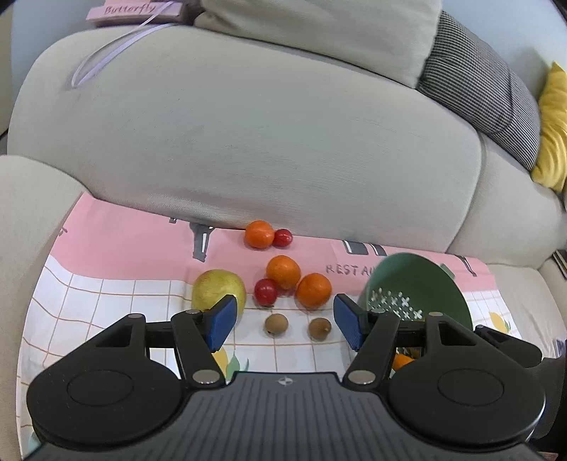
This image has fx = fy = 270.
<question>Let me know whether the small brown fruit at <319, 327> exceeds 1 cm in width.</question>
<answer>Yes</answer>
